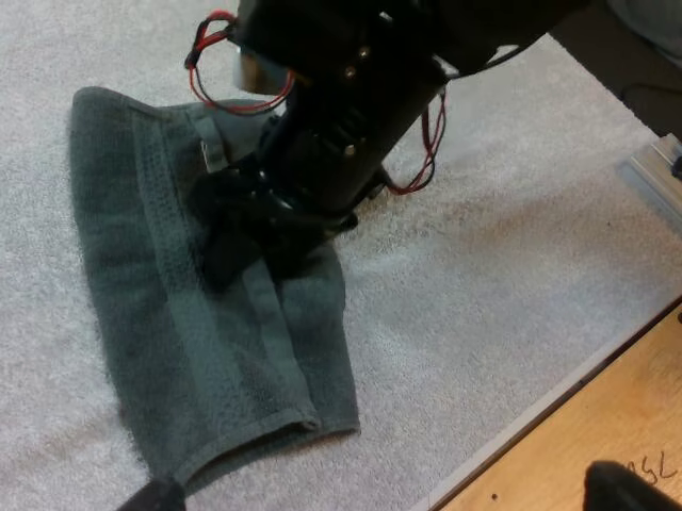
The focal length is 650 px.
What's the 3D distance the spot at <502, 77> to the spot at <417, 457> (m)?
0.380
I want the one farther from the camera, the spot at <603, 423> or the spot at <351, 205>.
spot at <603, 423>
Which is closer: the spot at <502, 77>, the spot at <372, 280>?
spot at <372, 280>
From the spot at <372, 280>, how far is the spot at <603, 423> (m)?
0.188
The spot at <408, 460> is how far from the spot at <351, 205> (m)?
0.161
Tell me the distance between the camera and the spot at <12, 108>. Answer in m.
0.455
